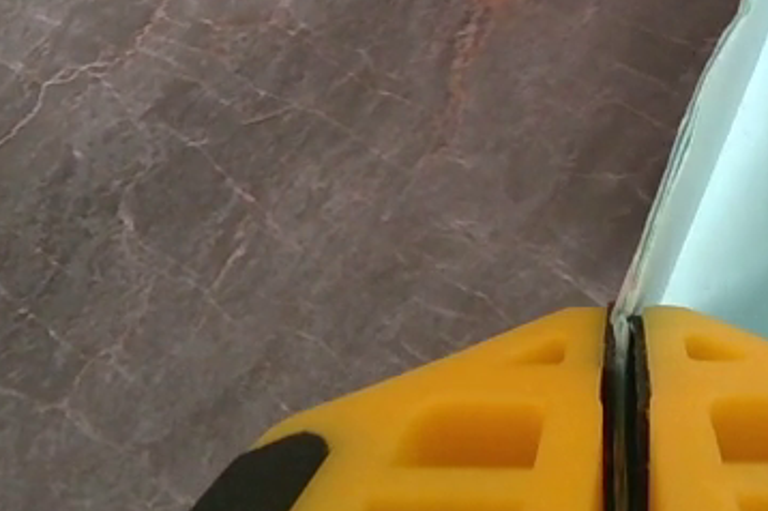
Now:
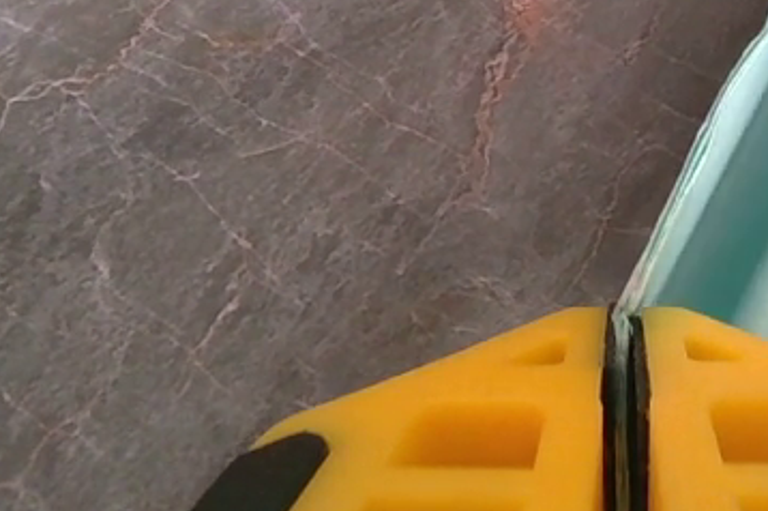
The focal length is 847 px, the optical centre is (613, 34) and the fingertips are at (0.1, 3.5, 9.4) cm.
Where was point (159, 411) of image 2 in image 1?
[181, 342]
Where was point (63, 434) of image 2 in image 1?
[100, 363]
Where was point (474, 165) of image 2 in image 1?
[448, 122]
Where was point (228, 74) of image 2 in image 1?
[229, 53]
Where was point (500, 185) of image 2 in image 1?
[473, 140]
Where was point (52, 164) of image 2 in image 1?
[82, 136]
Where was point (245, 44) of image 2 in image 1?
[243, 26]
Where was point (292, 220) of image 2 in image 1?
[289, 176]
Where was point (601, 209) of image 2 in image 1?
[564, 157]
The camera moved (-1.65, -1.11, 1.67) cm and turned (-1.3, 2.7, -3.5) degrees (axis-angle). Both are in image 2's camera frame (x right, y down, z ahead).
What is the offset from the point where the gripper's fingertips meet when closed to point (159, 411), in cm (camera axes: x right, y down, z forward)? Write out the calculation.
In image 1: (181, 342)
Lens distortion: small
Corrected for the turn = (181, 342) rotated by (1.3, -2.7, 3.5) degrees = (115, 300)
Parallax in y = 300 - 411 = -111 px
Pixels from centre = 300 - 34 = 266 px
Depth = (focal length · move down - pixels from centre · move ahead) / parallax = (847 · (-1.11) - 266 · 1.67) / (-111) = (-940.17 - 444.22) / (-111) = -1384.39 / (-111) = 12.5 cm
Right of the camera = (x - centre x) · depth / focal length = (159 - 613) · 12.5 / 847 = -6.7 cm
Down from the camera = (y - centre y) · depth / focal length = (411 - 34) · 12.5 / 847 = 5.6 cm
Offset = (right, down, depth) - fingertips = (-6.7, 5.6, 12.5) - (0.1, 3.5, 9.4) = (-6.8, 2.1, 3.1) cm
Would closing now pinch that exact spot? no
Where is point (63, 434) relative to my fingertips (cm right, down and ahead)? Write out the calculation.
In image 1: (100, 363)
Lens distortion: small
Corrected for the turn = (100, 363) rotated by (1.3, -2.7, 3.5) degrees = (29, 317)
Parallax in y = 317 - 434 = -117 px
Pixels from centre = 317 - 34 = 283 px
Depth = (focal length · move down - pixels from centre · move ahead) / parallax = (847 · (-1.11) - 283 · 1.67) / (-117) = (-940.17 - 472.61) / (-117) = -1412.78 / (-117) = 12.1 cm
Right of the camera ≈ -8.0 cm
Down from the camera ≈ 5.8 cm
Offset = (right, down, depth) - fingertips = (-8.0, 5.8, 12.1) - (0.1, 3.5, 9.4) = (-8.1, 2.3, 2.7) cm
Would closing now pinch that exact spot? no
